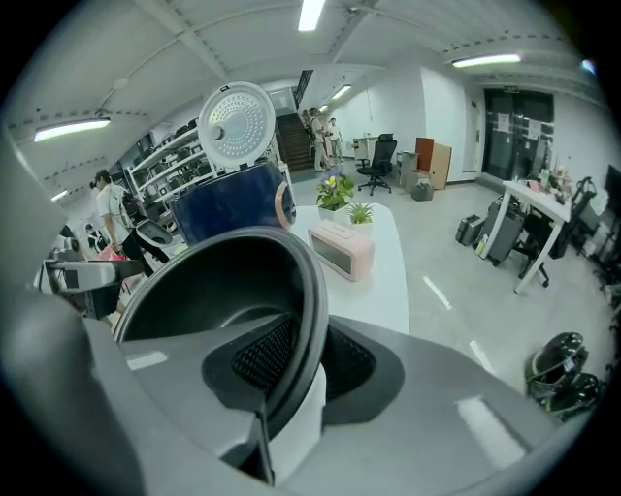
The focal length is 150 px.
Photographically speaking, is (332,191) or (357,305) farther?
(332,191)

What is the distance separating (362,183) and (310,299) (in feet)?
11.186

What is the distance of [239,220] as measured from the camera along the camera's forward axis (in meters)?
0.247

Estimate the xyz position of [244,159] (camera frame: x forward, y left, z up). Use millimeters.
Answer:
(403, 199, 265)

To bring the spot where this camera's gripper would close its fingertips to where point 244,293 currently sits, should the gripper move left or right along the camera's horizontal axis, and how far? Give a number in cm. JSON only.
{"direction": "left", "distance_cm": 7.5}

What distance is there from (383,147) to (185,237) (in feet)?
10.509

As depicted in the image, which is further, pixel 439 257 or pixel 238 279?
pixel 439 257

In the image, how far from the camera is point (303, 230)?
1.484 feet

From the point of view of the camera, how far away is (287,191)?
319 mm

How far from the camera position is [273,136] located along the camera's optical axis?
1.173 feet

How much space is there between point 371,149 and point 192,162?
4.141 m

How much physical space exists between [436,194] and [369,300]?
3167 millimetres

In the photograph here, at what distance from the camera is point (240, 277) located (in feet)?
0.558

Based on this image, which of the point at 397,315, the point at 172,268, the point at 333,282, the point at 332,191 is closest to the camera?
the point at 172,268

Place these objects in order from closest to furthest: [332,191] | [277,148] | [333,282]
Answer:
[333,282] → [332,191] → [277,148]

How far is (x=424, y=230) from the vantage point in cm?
147.2

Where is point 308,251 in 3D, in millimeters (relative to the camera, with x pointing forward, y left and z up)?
(125, 0, -7)

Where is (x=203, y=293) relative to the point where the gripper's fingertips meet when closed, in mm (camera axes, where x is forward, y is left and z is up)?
(58, 130, -12)

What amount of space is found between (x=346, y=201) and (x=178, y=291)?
386 millimetres

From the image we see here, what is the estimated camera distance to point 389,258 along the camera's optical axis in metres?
0.285

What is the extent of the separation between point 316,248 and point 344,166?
15.130 feet

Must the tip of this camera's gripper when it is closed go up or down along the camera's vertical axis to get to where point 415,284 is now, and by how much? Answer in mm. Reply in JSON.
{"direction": "down", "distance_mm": 276}

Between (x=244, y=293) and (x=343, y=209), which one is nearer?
(x=244, y=293)

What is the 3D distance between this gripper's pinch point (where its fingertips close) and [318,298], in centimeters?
2.3

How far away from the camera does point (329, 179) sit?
0.338 metres

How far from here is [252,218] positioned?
259 mm

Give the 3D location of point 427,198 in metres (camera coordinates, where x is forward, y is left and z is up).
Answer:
(2.001, -2.008, 0.764)
